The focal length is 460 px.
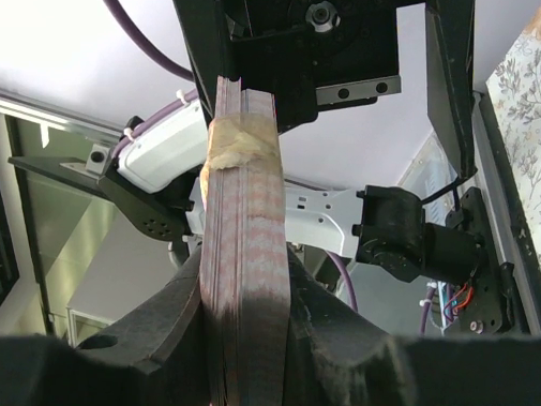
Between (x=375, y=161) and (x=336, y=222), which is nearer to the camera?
(x=336, y=222)

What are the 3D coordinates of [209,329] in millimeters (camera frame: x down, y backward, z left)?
(27, -97, 13)

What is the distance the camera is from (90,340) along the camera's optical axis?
7.1 cm

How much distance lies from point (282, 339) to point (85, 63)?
2.619ft

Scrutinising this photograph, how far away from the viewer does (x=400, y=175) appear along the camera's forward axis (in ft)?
2.879

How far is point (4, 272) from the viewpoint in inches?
152.84

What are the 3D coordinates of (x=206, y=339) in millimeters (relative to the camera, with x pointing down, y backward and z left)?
(29, -98, 14)

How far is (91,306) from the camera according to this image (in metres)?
2.419

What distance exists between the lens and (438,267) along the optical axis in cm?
52.1

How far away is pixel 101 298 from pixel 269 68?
246.0cm

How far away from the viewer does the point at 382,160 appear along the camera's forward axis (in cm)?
85.8

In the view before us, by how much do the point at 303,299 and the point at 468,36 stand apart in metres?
0.143

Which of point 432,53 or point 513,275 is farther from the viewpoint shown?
point 513,275

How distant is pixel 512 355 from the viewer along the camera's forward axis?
33 mm

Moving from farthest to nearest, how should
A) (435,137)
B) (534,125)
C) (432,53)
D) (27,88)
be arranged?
(27,88), (435,137), (534,125), (432,53)

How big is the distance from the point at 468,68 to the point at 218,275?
14.2 cm

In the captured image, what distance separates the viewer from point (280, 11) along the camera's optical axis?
233 millimetres

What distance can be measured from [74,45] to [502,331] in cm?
73.6

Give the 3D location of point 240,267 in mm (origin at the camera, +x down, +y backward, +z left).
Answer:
(13, -92, 6)

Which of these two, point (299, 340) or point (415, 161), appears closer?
point (299, 340)

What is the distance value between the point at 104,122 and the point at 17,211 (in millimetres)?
3181

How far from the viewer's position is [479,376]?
32mm

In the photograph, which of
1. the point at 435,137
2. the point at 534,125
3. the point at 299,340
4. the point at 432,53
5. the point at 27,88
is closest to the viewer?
the point at 299,340
